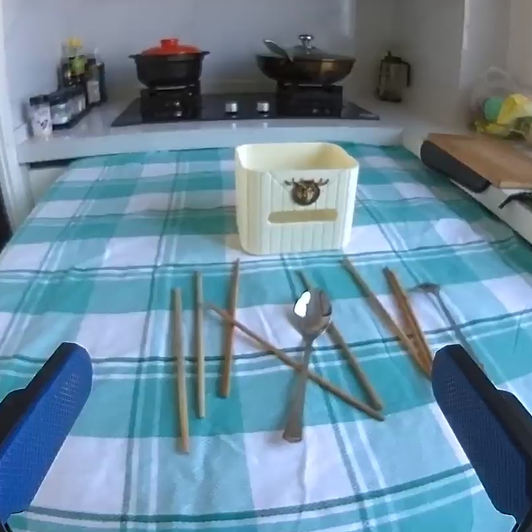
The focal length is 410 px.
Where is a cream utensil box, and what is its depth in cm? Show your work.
Pixel: (294, 192)
Opposite edges: (236, 200), (354, 195)
Span in the image = sqrt((354 - 236)^2 + (200 - 195)^2) = 118 px
Physical span: about 16.1 cm
Distance = focal length * physical span / span in the image = 410 * 16.1 / 118 = 55.9 cm
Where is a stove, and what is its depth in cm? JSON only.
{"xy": [182, 104], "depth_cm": 114.8}
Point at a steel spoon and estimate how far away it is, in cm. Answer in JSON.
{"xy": [313, 311], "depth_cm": 43.2}
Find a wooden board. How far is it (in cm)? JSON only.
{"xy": [494, 159], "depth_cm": 74.4}
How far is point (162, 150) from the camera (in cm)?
95.9
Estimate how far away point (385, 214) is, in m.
0.676
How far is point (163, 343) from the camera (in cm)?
40.3
